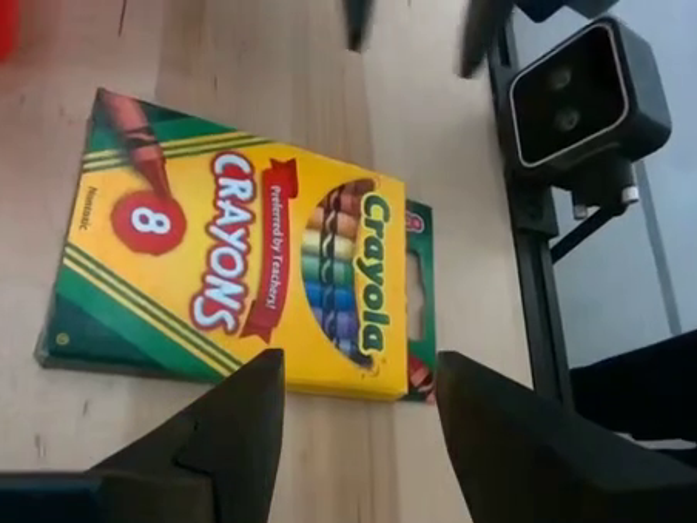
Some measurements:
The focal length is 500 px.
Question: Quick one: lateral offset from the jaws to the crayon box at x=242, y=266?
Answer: 3.0 cm left.

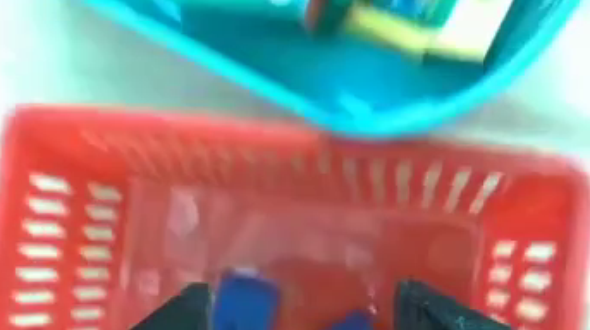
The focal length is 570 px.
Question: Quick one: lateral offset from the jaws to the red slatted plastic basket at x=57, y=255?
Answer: 7.6 cm left.

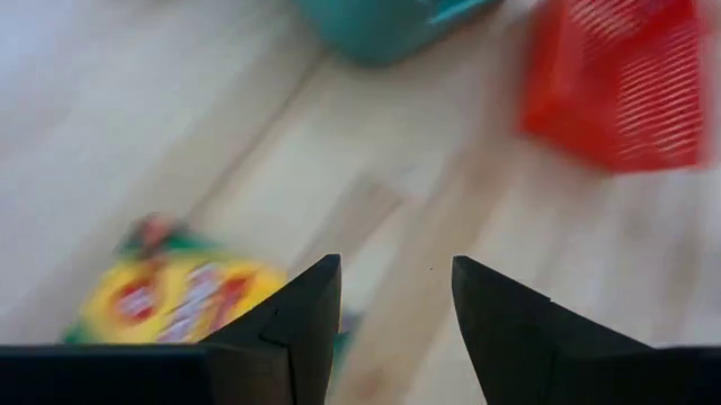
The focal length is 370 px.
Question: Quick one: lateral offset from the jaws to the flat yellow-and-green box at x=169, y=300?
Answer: 9.8 cm left.

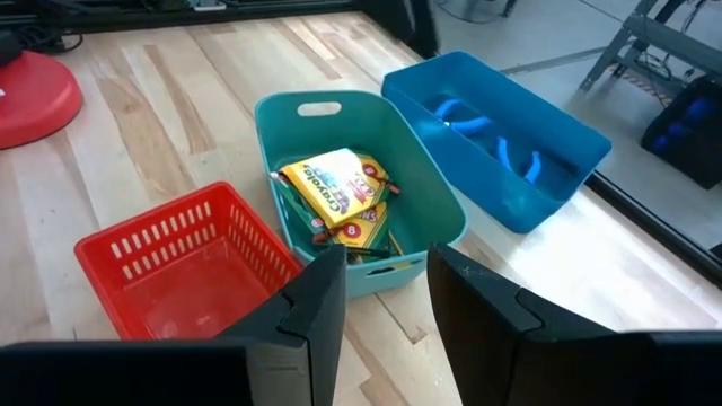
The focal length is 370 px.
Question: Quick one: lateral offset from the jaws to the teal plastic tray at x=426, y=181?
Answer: 5.4 cm right.

